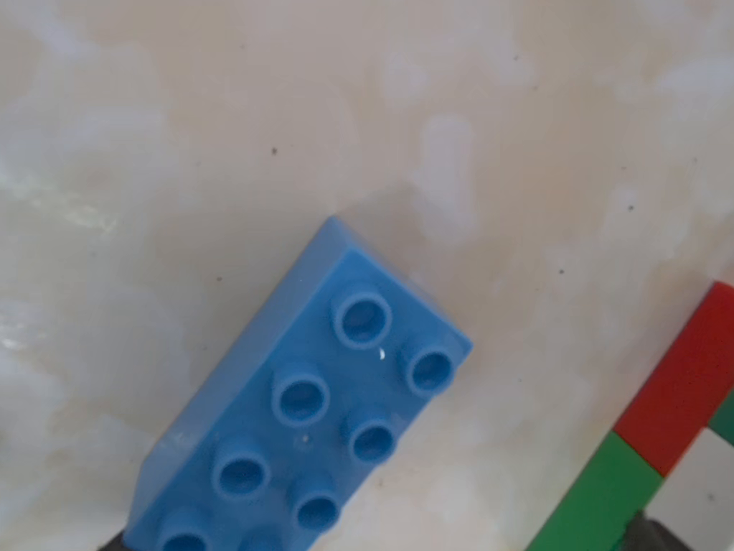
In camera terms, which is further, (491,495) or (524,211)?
(491,495)

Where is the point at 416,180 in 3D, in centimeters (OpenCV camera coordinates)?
(1.0, -1.8, 9.8)

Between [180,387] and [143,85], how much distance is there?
5.3 cm

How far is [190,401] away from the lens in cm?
9.9

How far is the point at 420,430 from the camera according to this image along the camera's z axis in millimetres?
118

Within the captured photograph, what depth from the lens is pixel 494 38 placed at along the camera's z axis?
9.3cm

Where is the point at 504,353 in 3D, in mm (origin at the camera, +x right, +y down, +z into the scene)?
(34, 18, 117)

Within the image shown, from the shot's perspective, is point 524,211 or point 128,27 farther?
point 524,211

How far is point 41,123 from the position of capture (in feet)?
0.263

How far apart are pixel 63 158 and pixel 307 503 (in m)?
0.070

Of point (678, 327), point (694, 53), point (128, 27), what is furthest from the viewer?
point (678, 327)

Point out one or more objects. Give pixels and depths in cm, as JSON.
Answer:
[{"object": "blue eight-stud brick", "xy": [300, 420], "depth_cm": 8.1}]

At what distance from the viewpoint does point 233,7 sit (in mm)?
82

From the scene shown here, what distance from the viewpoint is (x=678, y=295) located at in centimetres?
12.5

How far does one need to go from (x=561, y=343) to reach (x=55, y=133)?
0.113 m

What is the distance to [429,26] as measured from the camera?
0.294 ft

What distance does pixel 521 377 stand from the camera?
0.395ft

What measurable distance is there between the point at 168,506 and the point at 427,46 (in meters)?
0.089
